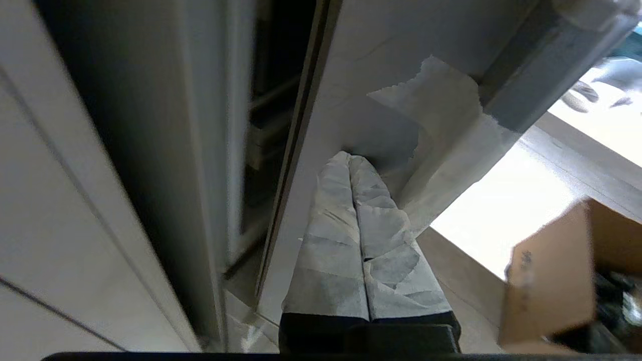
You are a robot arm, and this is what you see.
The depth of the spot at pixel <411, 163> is 164 mm.
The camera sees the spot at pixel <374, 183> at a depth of 133 mm.
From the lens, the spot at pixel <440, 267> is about 1310 mm away.
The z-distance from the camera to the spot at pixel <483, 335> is 1173 mm.
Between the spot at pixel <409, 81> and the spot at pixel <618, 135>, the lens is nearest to the spot at pixel <409, 81>.
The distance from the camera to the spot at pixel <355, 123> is 162 mm.
